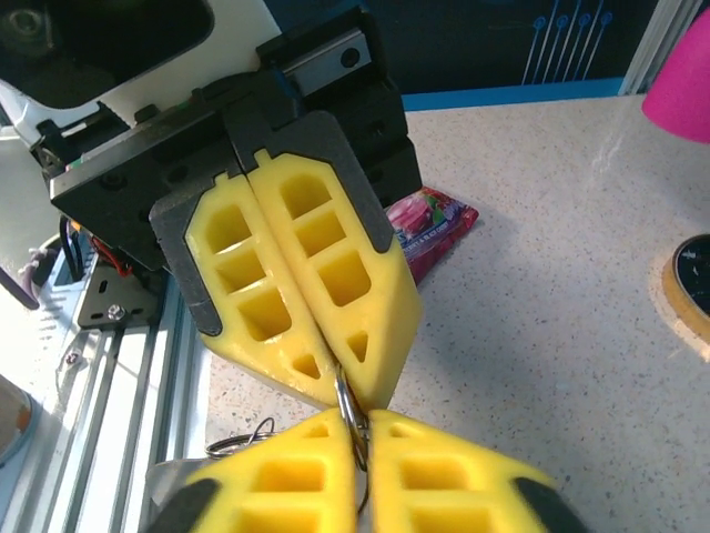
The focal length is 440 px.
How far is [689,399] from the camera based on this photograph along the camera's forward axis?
34.1 cm

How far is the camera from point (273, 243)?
0.10m

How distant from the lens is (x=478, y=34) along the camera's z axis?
0.66 m

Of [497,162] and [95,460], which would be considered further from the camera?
[497,162]

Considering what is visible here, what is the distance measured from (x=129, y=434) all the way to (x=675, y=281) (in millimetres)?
487

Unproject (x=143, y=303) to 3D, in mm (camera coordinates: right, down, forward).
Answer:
(-193, 30, 392)

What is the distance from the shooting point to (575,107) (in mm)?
662

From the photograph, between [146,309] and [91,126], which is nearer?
[91,126]

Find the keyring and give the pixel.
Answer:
[345,398]

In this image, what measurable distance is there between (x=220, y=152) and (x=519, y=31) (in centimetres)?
70.5

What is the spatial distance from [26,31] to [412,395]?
1.040 ft

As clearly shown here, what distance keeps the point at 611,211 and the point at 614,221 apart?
0.02 m

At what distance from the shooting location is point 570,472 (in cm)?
30.4

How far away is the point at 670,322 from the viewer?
1.280ft

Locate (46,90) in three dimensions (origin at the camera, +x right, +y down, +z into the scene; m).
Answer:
(-0.068, -0.040, 0.094)

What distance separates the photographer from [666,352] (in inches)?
14.52

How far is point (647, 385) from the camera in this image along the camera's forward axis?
348mm

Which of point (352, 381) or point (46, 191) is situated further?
point (46, 191)
